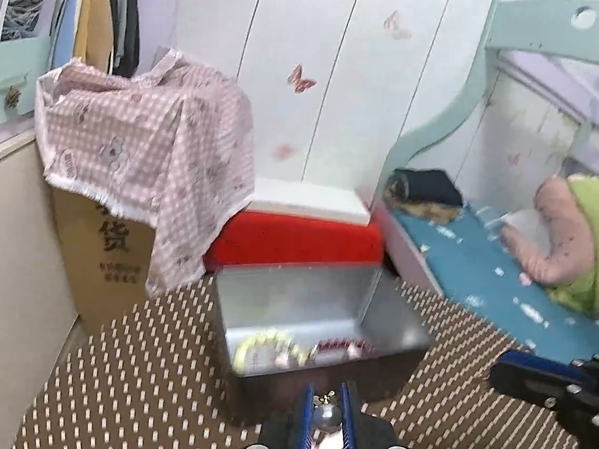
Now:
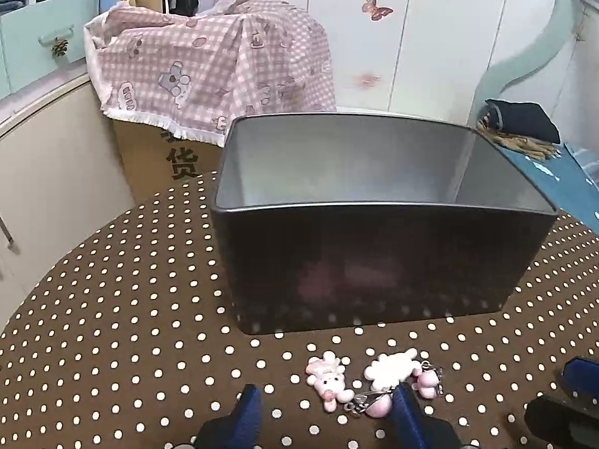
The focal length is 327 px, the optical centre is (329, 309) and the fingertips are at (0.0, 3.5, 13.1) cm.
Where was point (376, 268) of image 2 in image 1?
[318, 386]
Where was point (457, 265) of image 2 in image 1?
[366, 375]
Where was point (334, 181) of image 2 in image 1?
[280, 309]
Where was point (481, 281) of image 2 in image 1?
[383, 381]
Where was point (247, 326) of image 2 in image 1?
[238, 421]
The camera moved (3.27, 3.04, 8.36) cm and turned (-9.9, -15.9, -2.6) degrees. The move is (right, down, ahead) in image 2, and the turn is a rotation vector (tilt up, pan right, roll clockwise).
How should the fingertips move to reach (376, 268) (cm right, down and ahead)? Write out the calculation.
Match in image 1: (318, 386)
Lens distortion: small
Corrected for the turn = (318, 386) rotated by (9.9, 15.9, 2.6) degrees = (407, 331)
Shift in y = 331 − 268 = 63 px
Pixels from centre = 331 − 309 = 22 px
Depth = (focal length × move down − pixels from centre × move ahead) ÷ shift = (327 × 3.04 − 22 × 8.36) ÷ 63 = (994.08 − 183.92) ÷ 63 = 810.16 ÷ 63 = 12.9 cm
Right of the camera = (x − centre x) × depth ÷ focal length = (376 − 329) × 12.9 ÷ 327 = 1.9 cm
Down from the camera = (y − centre y) × depth ÷ focal length = (268 − 309) × 12.9 ÷ 327 = -1.6 cm
Offset = (right, down, depth) − fingertips = (1.9, -1.6, 12.9) − (0.0, 3.5, 13.1) = (1.9, -5.1, -0.2) cm
Between the fingers? no
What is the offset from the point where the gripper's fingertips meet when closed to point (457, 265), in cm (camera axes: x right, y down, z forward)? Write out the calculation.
Match in image 1: (366, 375)
Lens distortion: too large to triangulate
Depth by eye ≈ 12.8 cm
Right of the camera ≈ 5.3 cm
Down from the camera ≈ -1.9 cm
Offset = (right, down, depth) − fingertips = (5.3, -1.9, 12.8) − (0.0, 3.5, 13.1) = (5.3, -5.4, -0.3) cm
Between the fingers? no
